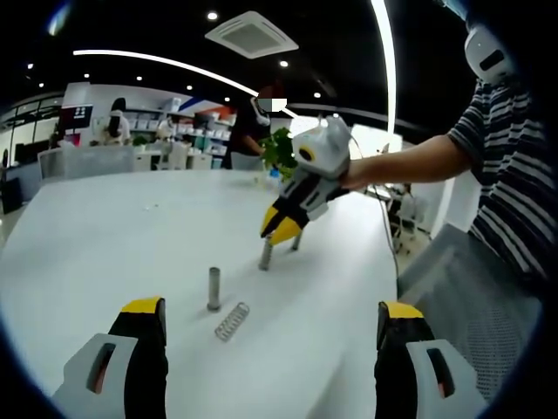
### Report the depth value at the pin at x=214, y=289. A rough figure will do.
18 centimetres

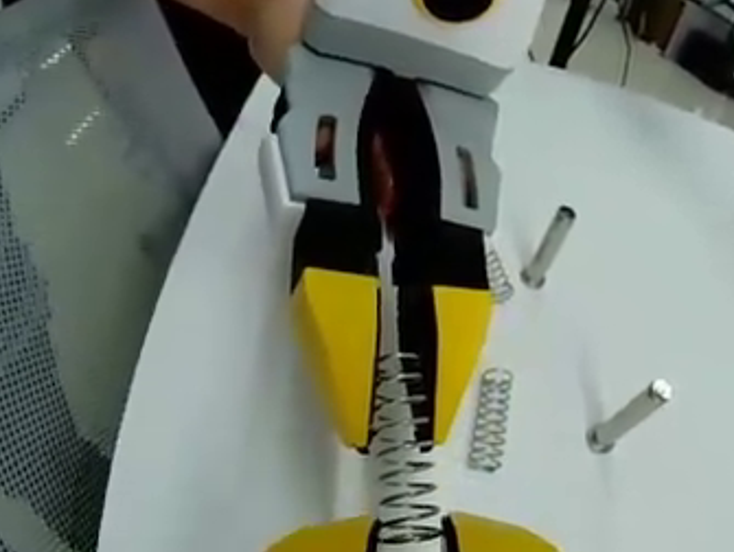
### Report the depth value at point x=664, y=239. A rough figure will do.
34 centimetres

